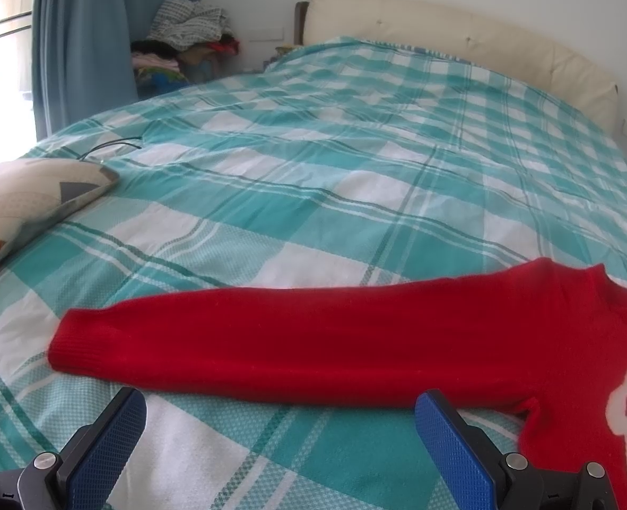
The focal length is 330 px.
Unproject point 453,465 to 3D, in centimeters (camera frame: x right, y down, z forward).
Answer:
(4.1, 5.6, 7.2)

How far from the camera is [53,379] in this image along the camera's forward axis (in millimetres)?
156

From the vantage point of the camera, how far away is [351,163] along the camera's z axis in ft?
1.442

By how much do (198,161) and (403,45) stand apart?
128.7 cm

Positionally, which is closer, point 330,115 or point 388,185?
point 388,185

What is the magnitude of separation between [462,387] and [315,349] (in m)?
0.096

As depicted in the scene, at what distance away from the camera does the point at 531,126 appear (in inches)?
38.24

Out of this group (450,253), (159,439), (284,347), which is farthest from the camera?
(450,253)

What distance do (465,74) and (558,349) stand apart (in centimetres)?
129.4

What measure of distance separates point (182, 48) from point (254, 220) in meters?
1.869

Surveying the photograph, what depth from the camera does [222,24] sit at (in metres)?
1.656

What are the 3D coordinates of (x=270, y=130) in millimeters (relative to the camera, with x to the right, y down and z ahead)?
(-73, -230, 569)

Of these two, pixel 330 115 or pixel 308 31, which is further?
pixel 308 31

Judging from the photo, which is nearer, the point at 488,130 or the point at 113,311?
the point at 113,311

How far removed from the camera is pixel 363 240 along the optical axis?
0.976ft

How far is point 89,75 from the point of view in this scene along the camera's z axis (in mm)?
1146

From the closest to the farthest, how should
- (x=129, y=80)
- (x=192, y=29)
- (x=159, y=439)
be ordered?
(x=159, y=439) < (x=129, y=80) < (x=192, y=29)

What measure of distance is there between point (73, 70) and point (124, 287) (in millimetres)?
1596

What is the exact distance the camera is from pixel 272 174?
1.326 feet

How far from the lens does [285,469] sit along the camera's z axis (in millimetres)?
138

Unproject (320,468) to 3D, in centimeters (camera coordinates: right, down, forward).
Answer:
(0.6, 10.6, 14.0)

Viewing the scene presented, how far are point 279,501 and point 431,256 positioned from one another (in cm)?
23.3

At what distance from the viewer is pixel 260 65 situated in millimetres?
1842
